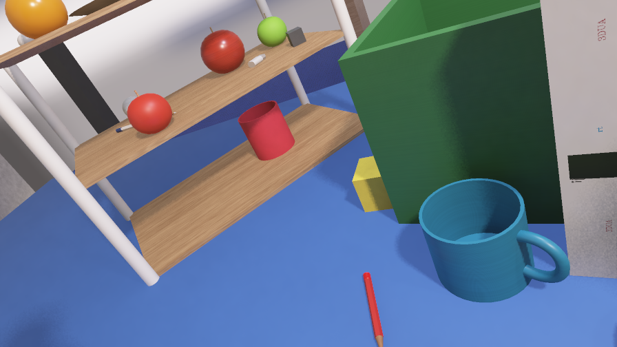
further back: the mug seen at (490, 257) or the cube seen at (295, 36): the cube
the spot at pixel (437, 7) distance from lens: 0.593 metres
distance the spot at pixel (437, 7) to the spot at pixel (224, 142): 0.600 metres
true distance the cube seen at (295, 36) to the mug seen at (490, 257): 0.523 metres
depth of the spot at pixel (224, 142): 1.001 metres
